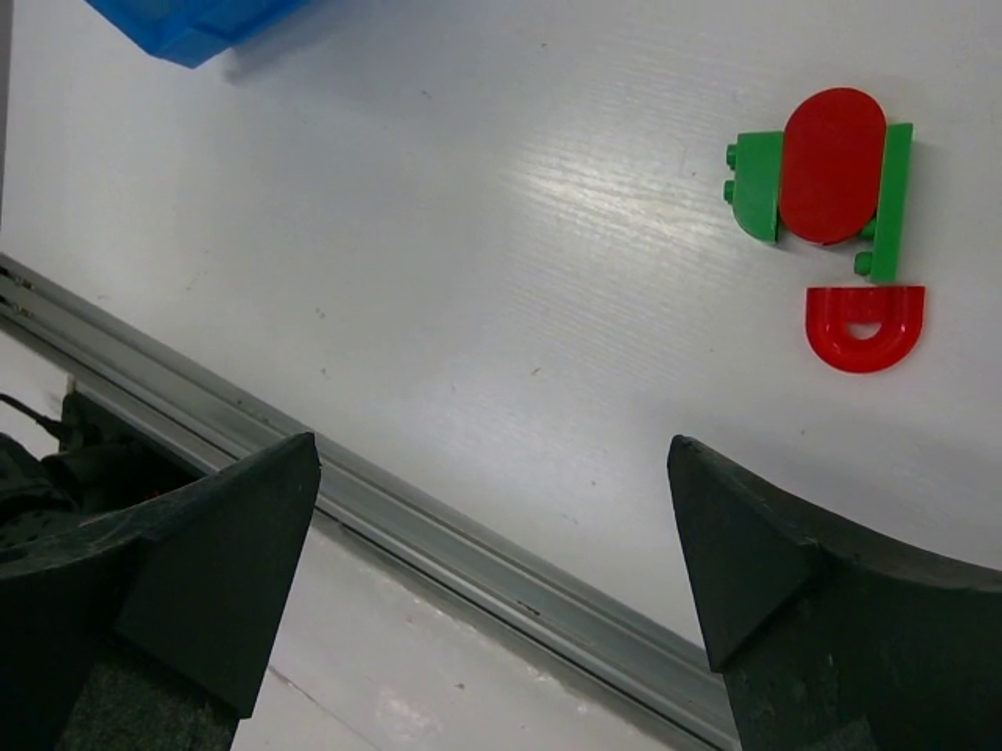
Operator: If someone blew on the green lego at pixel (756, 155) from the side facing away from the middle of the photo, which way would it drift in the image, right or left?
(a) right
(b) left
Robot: (b)
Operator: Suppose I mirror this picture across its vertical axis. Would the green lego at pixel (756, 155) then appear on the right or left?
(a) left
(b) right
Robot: (a)
